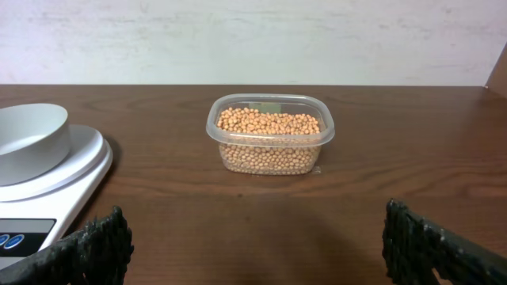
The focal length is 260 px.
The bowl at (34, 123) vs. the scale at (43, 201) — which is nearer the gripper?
the scale
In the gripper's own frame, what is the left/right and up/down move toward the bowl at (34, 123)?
left 28.4 cm, down 4.5 cm
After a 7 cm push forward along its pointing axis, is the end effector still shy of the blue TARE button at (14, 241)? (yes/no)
yes
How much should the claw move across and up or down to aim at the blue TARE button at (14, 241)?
left 22.3 cm, down 11.4 cm
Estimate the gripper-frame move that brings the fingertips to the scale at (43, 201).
left 22.8 cm, down 10.4 cm, forward 15.1 cm
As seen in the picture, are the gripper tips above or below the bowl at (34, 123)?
below
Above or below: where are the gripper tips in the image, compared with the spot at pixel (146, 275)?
above
